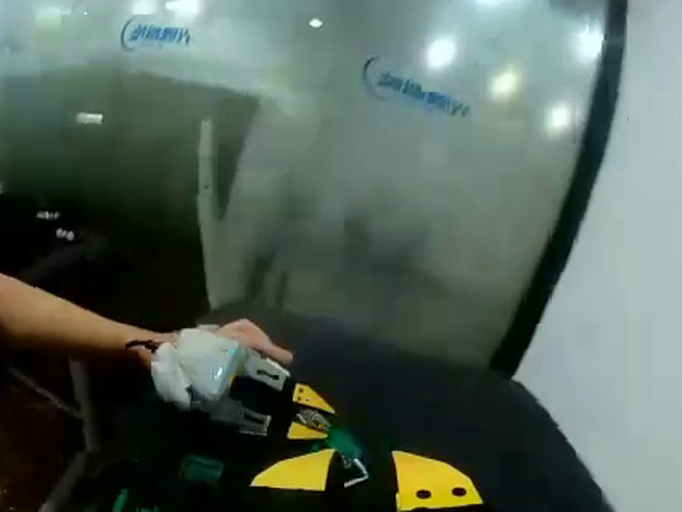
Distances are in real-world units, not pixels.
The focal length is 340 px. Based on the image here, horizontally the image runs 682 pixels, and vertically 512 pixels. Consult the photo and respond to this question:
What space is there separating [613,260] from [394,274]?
1.562ft

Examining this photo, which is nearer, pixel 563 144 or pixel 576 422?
pixel 576 422

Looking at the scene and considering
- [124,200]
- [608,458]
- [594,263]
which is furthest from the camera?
[124,200]

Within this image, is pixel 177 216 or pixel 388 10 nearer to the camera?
pixel 388 10

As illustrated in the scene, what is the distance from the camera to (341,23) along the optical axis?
60.0 cm

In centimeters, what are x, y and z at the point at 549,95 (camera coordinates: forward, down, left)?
(60.5, -38.1, -45.6)

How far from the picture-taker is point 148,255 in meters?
0.735

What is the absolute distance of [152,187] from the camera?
0.697 m

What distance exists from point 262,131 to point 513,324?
2.385 feet

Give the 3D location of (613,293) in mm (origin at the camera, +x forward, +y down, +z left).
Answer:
(495, 56, -519)

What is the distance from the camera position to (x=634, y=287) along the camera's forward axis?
0.442 meters

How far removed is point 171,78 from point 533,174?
83.8cm

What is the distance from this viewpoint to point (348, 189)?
69.4cm

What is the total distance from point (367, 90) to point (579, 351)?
2.234 feet

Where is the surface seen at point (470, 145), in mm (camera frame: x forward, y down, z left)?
(652, -237, -265)

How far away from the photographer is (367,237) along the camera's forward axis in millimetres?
717

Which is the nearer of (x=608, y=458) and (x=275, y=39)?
(x=608, y=458)

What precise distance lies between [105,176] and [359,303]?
2.351 ft

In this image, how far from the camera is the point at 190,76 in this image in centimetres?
63.3

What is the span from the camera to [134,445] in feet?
0.825

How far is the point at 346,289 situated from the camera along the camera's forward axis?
2.453 ft

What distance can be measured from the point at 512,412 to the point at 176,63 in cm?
100.6

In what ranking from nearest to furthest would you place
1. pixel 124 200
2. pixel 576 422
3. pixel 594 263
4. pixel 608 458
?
pixel 608 458 → pixel 576 422 → pixel 594 263 → pixel 124 200
